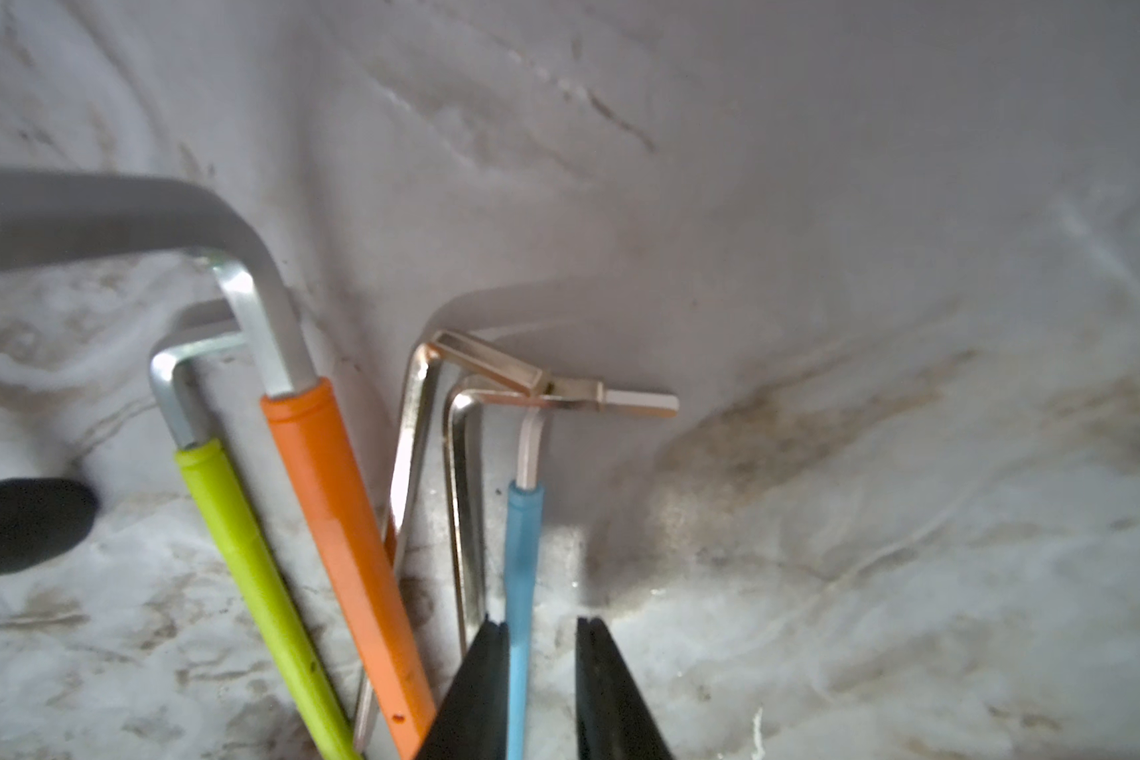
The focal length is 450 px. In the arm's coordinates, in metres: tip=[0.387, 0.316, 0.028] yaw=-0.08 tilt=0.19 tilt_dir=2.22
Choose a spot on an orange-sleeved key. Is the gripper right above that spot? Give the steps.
Orange-sleeved key: pixel (308, 428)
Going straight down, the gripper lands at: (553, 608)
Gap right in the image ≈ -0.041 m
Gap up in the image ≈ 0.048 m
Image right, in the arm's axes = (cos(yaw), sin(yaw)) = (cos(-0.08), sin(-0.08)) = (0.997, -0.080)
Image up, in the arm's axes = (-sin(yaw), cos(yaw)) = (0.080, 0.997)
Move = gap right × image right + gap up × image up = -0.041 × (0.997, -0.080) + 0.048 × (0.080, 0.997) = (-0.037, 0.051) m
Target = tip + move = (0.387, 0.316) + (-0.037, 0.051) = (0.350, 0.367) m
Length of the move = √((-0.037)² + 0.051²) = 0.063 m
Lined up (within 0.02 m)? 0.063 ≥ 0.02, so no
